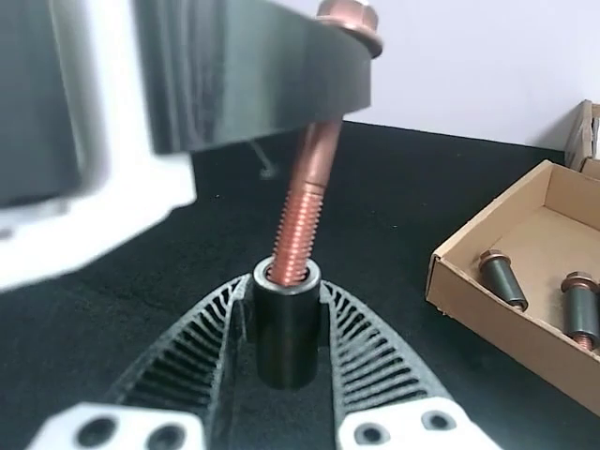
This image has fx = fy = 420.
The straight-line distance between the sleeve seen at (286, 328) and the surface at (511, 235) is twenty-seven centimetres.
The straight-line distance between the surface at (496, 141) and the surface at (518, 230) is fifteen centimetres.
The straight-line distance between the surface at (224, 250) and the surface at (308, 351) is twenty-three centimetres.
